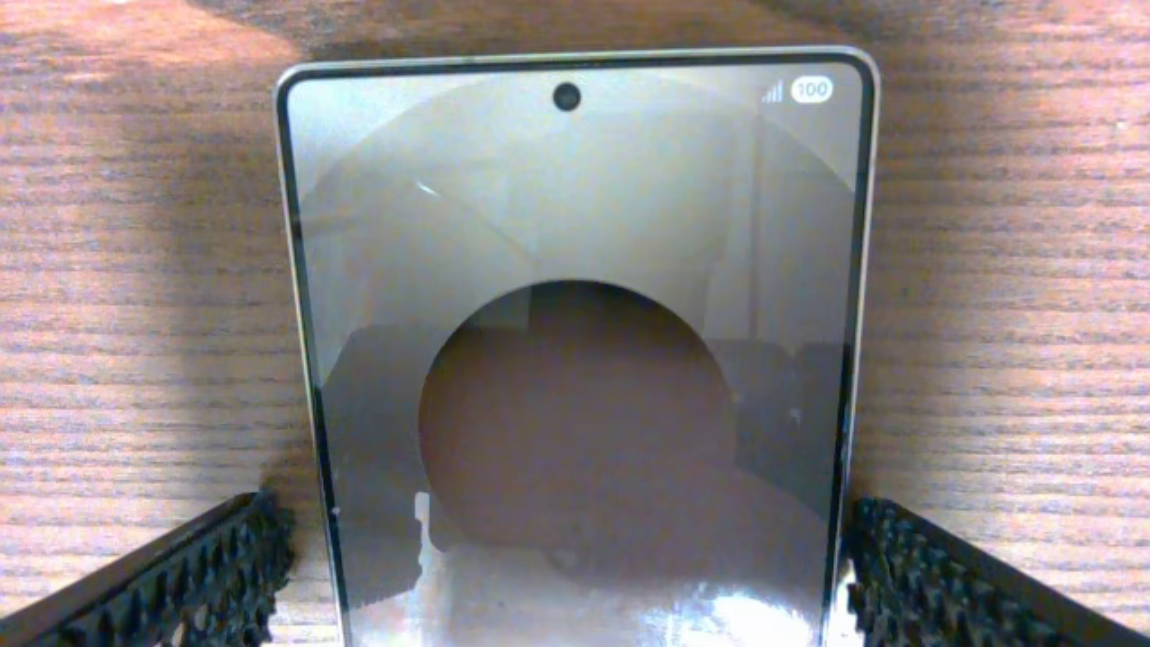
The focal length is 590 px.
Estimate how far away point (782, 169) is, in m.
0.079
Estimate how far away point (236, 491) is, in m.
0.098
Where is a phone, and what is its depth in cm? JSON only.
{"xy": [577, 216], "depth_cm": 8.1}
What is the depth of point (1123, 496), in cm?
9.5
